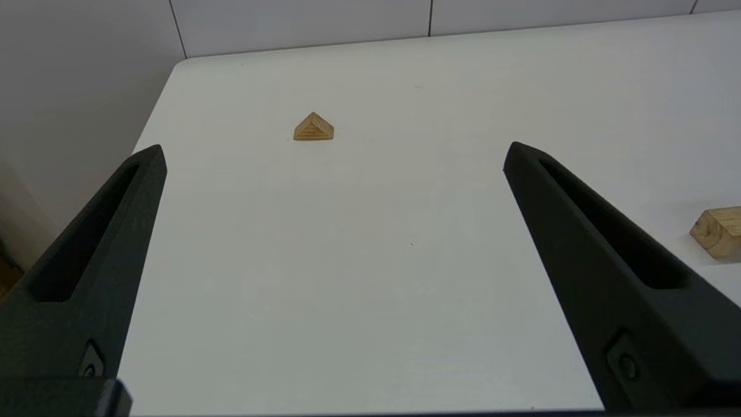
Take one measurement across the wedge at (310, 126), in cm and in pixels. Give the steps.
Physical size ≈ 4.3 cm
Endpoints: (297, 126), (332, 126)
Size in the image = 332 − 297 = 35 px
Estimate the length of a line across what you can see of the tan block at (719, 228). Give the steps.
Physical size ≈ 4.2 cm
Endpoints: (719, 208), (719, 260)
Size in the image = 260 − 208 = 52 px
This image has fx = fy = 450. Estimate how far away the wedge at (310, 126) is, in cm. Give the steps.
Depth = focal length × physical size ÷ size in the image = 450 × 4.3 ÷ 35 = 55.3 cm
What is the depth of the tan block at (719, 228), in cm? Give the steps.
Depth = focal length × physical size ÷ size in the image = 450 × 4.2 ÷ 52 = 36.3 cm
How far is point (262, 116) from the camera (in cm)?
58.6
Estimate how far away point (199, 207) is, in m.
0.47
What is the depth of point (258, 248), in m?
0.42
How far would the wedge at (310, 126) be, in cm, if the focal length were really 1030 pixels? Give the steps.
Depth = focal length × physical size ÷ size in the image = 1030 × 4.3 ÷ 35 = 126.5 cm
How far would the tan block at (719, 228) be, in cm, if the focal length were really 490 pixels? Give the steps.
Depth = focal length × physical size ÷ size in the image = 490 × 4.2 ÷ 52 = 39.6 cm
